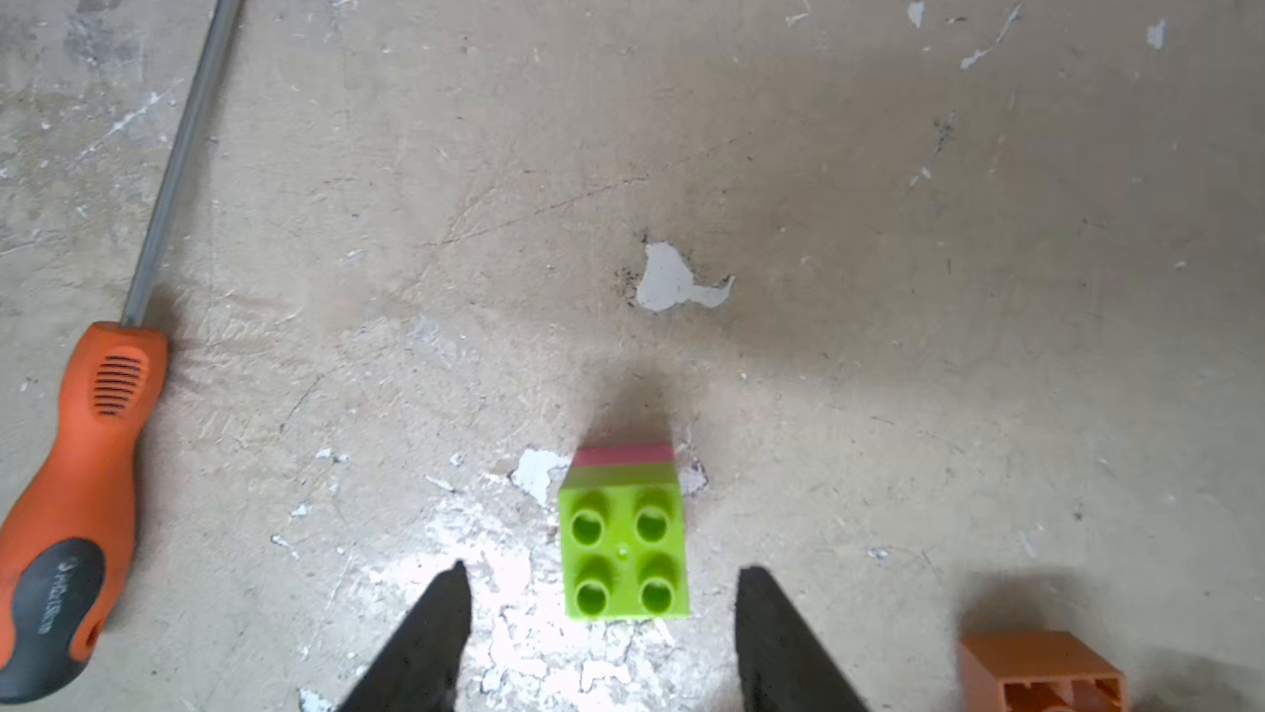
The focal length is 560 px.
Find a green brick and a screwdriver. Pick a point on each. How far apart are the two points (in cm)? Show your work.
Green brick: at (625, 563), depth ≈ 14.1 cm
Screwdriver: at (52, 581), depth ≈ 16.4 cm
Difference in the image plane ≈ 16.9 cm
Depth difference = 16.4 − 14.1 = 2.3 cm
Total distance = √(difference in the image plane² + depth difference²) = √(16.9² + 2.3²) = 17.1 cm
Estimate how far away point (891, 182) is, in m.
0.176
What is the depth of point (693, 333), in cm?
18.0
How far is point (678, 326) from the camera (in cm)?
18.0
